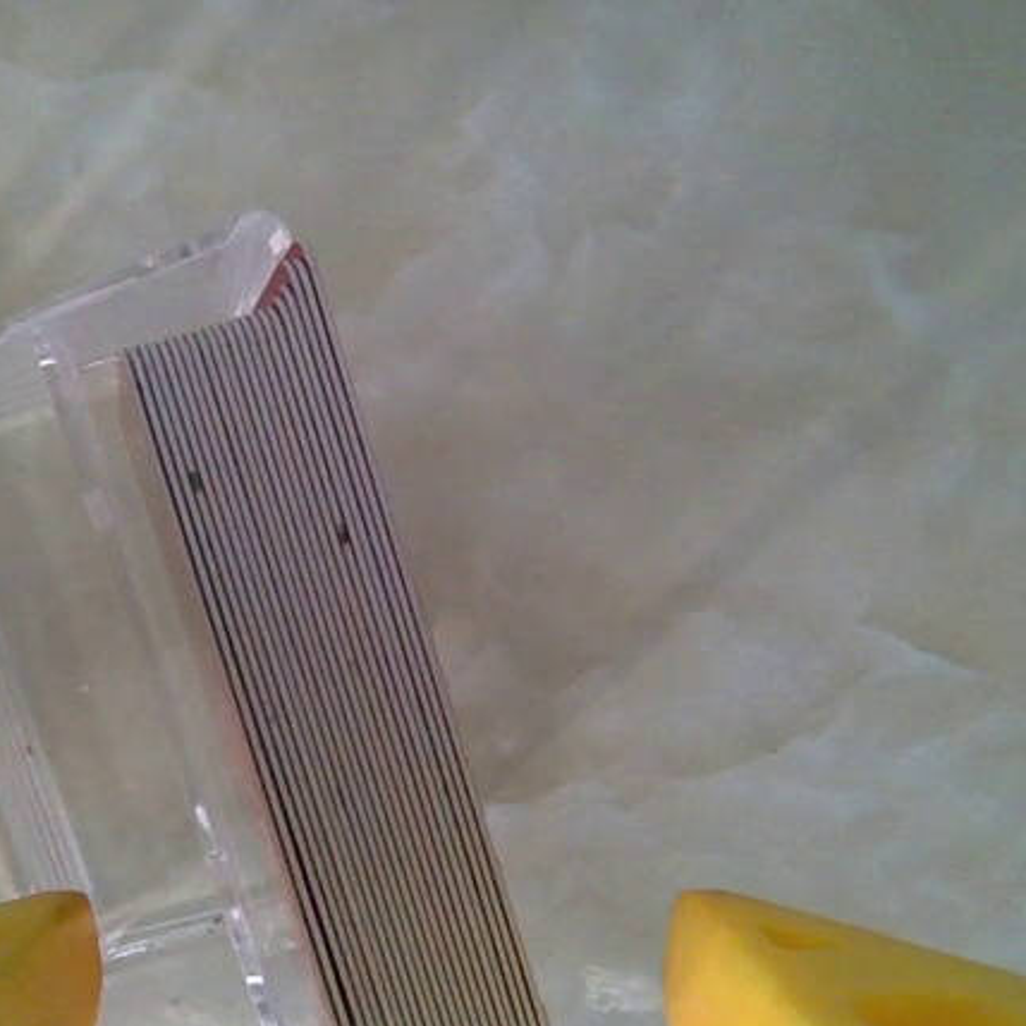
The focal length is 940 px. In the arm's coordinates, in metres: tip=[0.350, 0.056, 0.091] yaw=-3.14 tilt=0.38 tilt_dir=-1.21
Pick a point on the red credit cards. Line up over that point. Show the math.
Red credit cards: at (316, 718)
Spot straight below the gripper: (384, 930)
Error right in the image: about -0.007 m
Error up in the image: about 0.021 m
Image right, in the arm's axes = (cos(yaw), sin(yaw)) = (cos(-3.14), sin(-3.14)) = (-1.000, -0.002)
Image up, in the arm's axes = (-sin(yaw), cos(yaw)) = (0.002, -1.000)
Move = error right * image right + error up * image up = -0.007 * (-1.000, -0.002) + 0.021 * (0.002, -1.000) = (0.007, -0.021) m
New position = tip + move = (0.350, 0.056) + (0.007, -0.021) = (0.357, 0.035) m
Distance to move = sqrt(0.007^2 + (-0.021)^2) = 0.022 m
Lined up before moving (within 0.02 m)? 0.022 >= 0.02, so no
